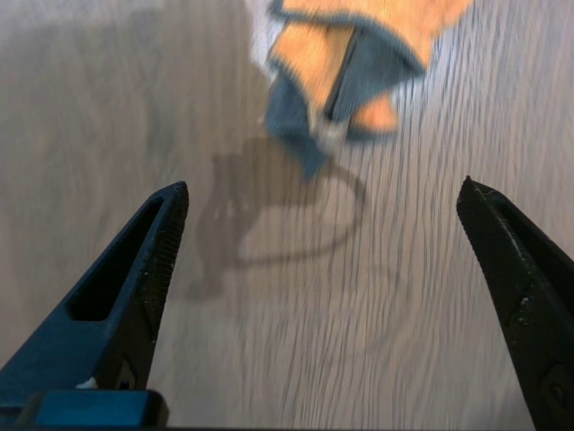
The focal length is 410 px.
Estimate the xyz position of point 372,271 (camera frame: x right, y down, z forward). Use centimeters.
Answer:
(6.6, 4.3, 31.6)

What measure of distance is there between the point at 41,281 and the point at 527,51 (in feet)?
1.238

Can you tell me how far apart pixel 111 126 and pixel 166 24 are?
2.90 inches

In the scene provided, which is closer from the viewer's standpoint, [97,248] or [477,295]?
[97,248]

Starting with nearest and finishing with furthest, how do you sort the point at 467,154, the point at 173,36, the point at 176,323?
1. the point at 173,36
2. the point at 467,154
3. the point at 176,323

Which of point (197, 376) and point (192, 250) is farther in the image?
point (197, 376)

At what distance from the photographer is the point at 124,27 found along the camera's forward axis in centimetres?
24.3

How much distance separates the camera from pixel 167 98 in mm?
259

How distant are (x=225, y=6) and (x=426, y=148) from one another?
16.1 centimetres

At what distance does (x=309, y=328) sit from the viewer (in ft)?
1.088

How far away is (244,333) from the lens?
32.9 cm

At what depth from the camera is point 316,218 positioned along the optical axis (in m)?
0.296

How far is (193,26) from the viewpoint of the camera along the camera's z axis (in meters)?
0.245

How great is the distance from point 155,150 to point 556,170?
287 mm

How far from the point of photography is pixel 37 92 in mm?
253

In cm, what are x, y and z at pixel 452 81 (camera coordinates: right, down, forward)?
(10.9, -8.9, 26.6)

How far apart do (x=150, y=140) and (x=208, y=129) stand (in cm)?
3.9

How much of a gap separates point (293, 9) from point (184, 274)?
19.7 centimetres

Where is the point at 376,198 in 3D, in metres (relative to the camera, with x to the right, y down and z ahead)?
(0.064, -0.013, 0.293)

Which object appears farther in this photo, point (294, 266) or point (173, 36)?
point (294, 266)

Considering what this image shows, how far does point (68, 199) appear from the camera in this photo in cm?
27.9

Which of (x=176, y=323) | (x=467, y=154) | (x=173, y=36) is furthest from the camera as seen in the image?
(x=176, y=323)

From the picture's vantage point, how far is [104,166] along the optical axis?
273 mm
